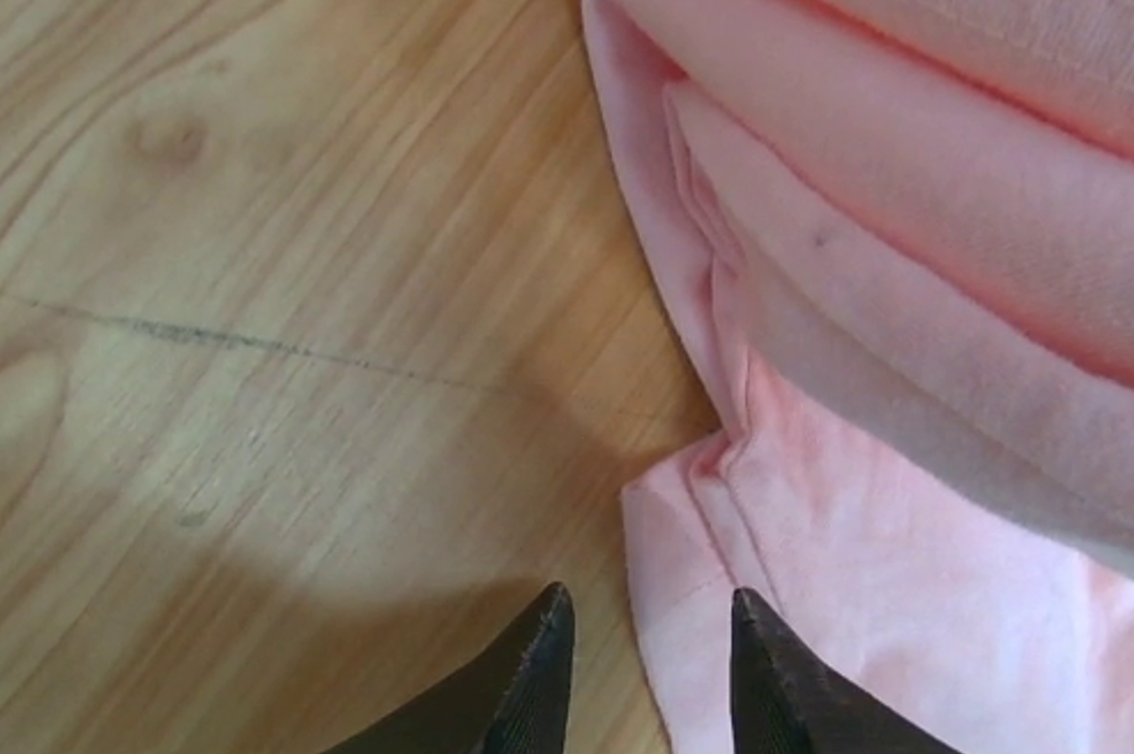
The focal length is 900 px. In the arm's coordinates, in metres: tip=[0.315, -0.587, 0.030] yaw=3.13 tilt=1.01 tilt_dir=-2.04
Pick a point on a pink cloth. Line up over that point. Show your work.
Pink cloth: at (1004, 221)
Where the gripper would land: (615, 615)
Error right in the image ~ 0.000 m
Error up in the image ~ 0.050 m
Image right, in the arm's axes = (cos(yaw), sin(yaw)) = (cos(3.13), sin(3.13)) = (-1.000, 0.012)
Image up, in the arm's axes = (-sin(yaw), cos(yaw)) = (-0.012, -1.000)
Move = error right * image right + error up * image up = 0.000 * (-1.000, 0.012) + 0.050 * (-0.012, -1.000) = (-0.001, -0.050) m
Goal = tip + move = (0.315, -0.587) + (-0.001, -0.050) = (0.314, -0.637) m
Length of the move = sqrt((-0.001)**2 + (-0.050)**2) = 0.050 m
Lined up already (within 0.02 m)? 0.050 >= 0.02, so no
